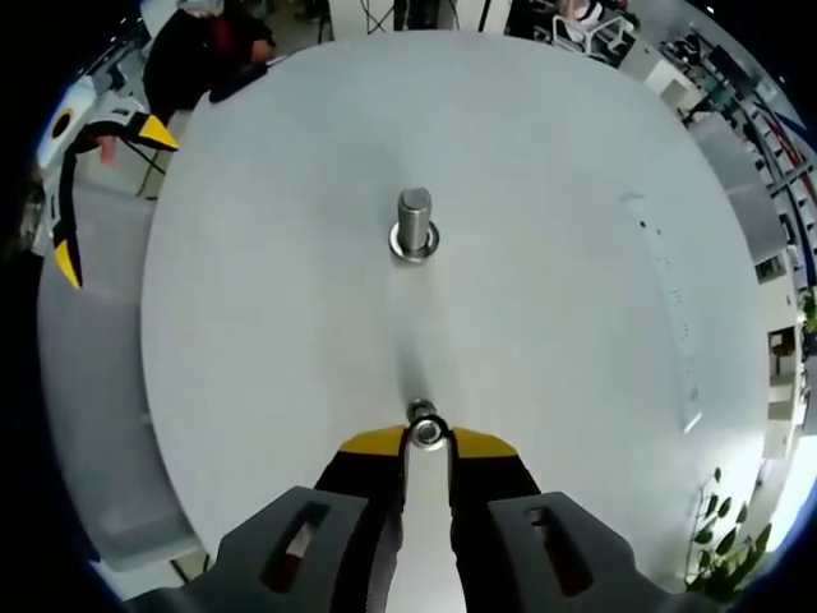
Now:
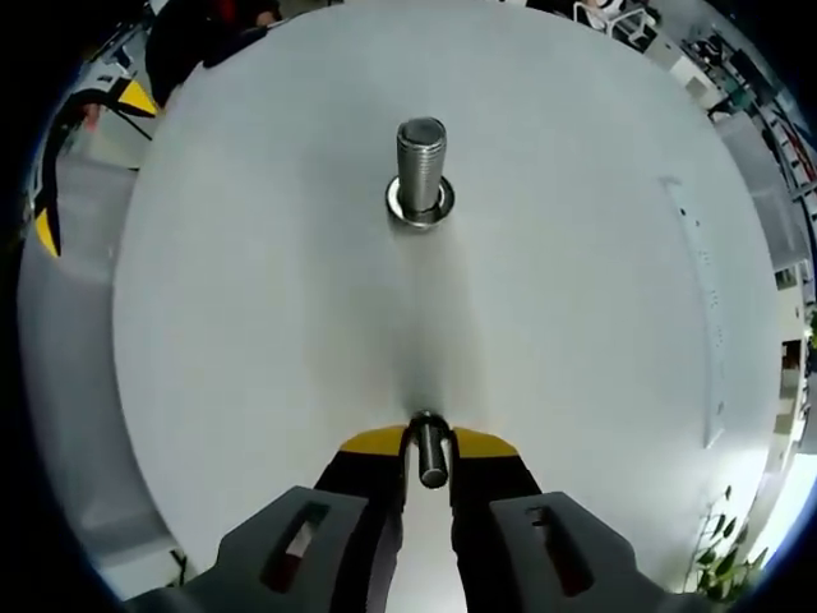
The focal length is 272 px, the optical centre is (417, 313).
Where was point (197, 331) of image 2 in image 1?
[235, 345]
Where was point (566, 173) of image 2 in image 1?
[530, 206]
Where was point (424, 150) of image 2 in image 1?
[417, 213]
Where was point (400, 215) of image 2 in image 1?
[399, 253]
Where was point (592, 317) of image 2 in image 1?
[553, 321]
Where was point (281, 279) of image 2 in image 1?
[309, 302]
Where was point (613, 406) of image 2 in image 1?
[578, 392]
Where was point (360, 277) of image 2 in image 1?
[371, 300]
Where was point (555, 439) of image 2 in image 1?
[529, 419]
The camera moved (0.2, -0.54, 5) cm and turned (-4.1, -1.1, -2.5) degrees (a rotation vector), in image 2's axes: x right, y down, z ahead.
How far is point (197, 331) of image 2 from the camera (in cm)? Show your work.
In image 1: (235, 345)
Lens distortion: too large to triangulate
Estimated depth ≈ 13.6 cm
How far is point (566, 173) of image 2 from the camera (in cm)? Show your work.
In image 1: (530, 206)
Lens distortion: too large to triangulate
Estimated depth ≈ 15.4 cm
